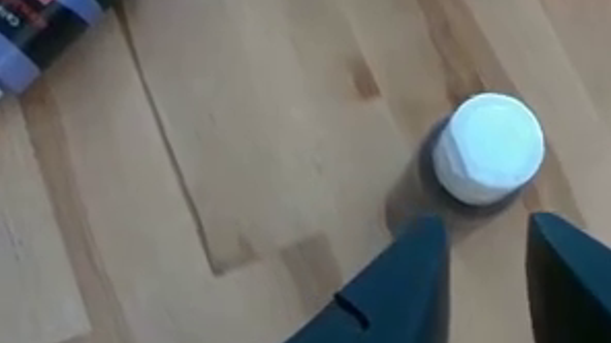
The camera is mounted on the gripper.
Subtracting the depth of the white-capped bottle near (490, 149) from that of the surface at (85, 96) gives 0.107 m.
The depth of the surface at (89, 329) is 0.257 m.
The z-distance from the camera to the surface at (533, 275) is 0.101 m.
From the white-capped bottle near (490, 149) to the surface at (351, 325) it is 0.112 m.
